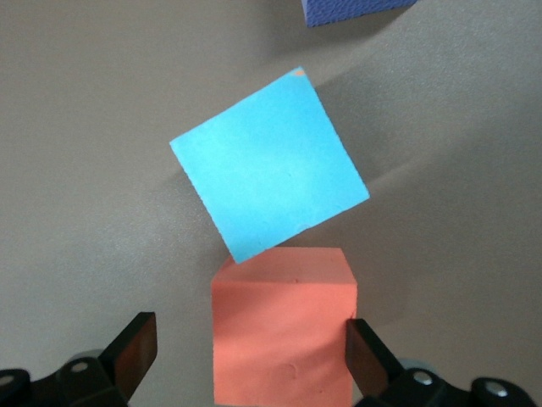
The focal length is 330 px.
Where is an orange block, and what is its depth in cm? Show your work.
Location: (284, 303)
Edge pixels: (213, 327), (345, 327)
Size in pixels = 345 - 213 = 132 px
Real size ≈ 5.7 cm
Depth = focal length × real size / size in pixels = 330 × 5.7 / 132 = 14.2 cm
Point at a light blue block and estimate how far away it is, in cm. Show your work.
Location: (269, 169)
Edge pixels: (204, 205), (334, 132)
Size in pixels = √((334 - 204)² + (205 - 132)²) = 149 px
Real size ≈ 5.9 cm
Depth = focal length × real size / size in pixels = 330 × 5.9 / 149 = 13.1 cm
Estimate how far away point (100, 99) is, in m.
0.194
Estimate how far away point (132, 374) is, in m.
0.125
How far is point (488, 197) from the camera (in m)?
0.182
